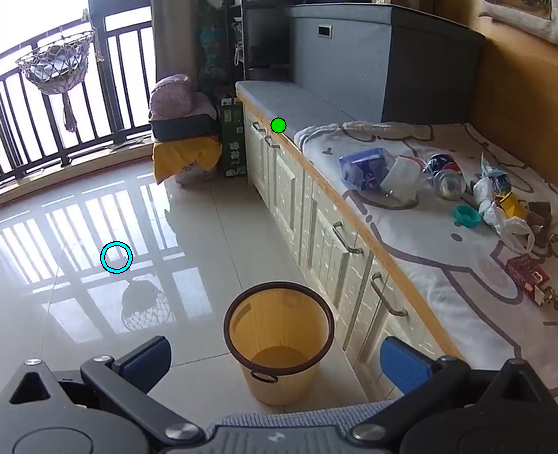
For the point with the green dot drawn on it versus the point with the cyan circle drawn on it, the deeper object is the point with the cyan circle drawn on it.
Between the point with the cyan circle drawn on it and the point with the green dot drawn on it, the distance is 87 cm.
